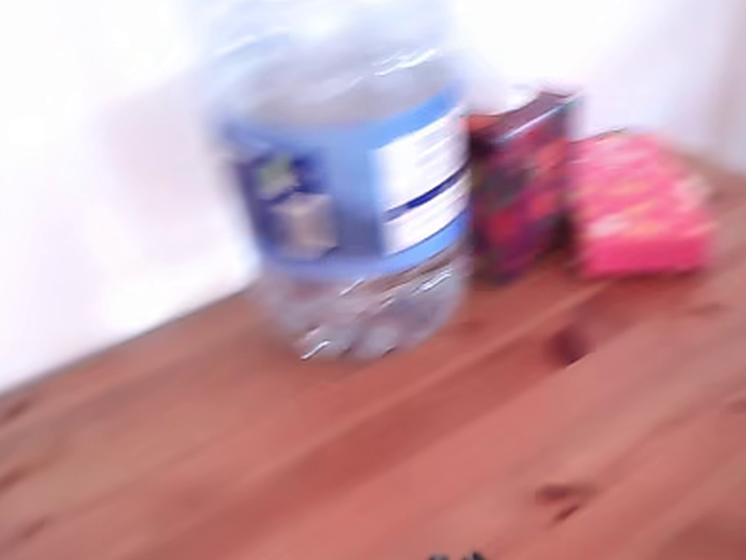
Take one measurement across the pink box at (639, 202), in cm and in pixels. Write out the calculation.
True size ≈ 9.9 cm
Edge pixels: (571, 207), (702, 198)
Size in the image = √((702 − 571)² + (207 − 198)²) = 131 px
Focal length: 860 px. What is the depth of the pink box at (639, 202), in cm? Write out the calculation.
Depth = focal length × true size / size in the image = 860 × 9.9 / 131 = 65.0 cm
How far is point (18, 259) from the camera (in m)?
0.55
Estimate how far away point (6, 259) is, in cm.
54.5
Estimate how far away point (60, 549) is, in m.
0.48
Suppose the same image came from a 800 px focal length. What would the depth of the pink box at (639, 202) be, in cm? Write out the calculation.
Depth = focal length × true size / size in the image = 800 × 9.9 / 131 = 60.5 cm
